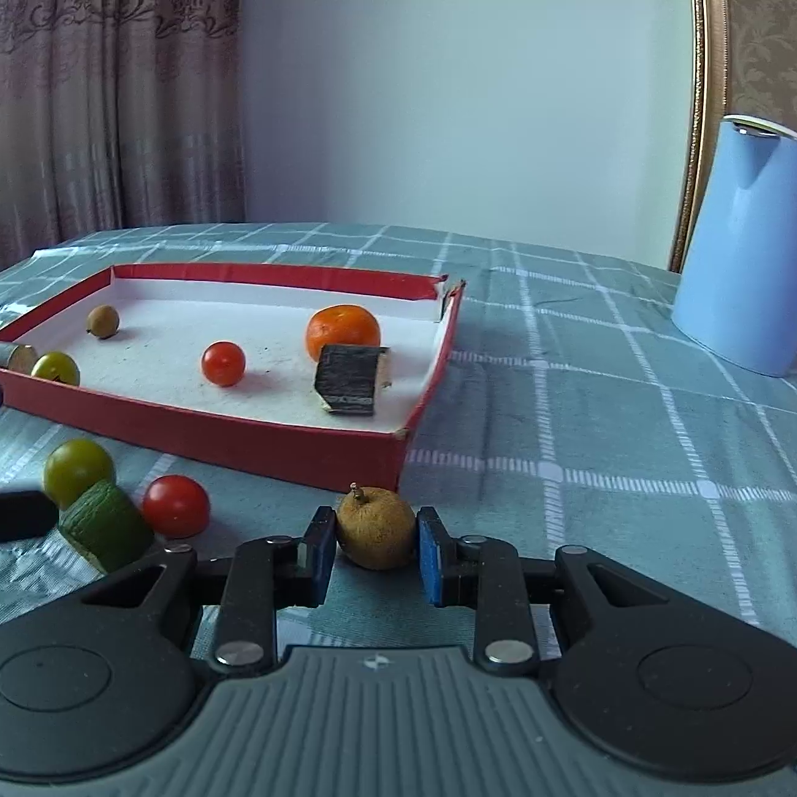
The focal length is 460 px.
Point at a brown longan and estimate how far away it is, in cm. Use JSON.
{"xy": [376, 535], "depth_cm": 13.0}
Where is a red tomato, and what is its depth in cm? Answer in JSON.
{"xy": [175, 504], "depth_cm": 16.0}
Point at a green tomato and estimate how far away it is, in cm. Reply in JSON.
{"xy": [77, 471], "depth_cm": 16.0}
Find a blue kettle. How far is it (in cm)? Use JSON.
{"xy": [748, 246], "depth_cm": 28.0}
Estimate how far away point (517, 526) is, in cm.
17.7
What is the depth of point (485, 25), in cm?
76.4
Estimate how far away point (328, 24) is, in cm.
90.2
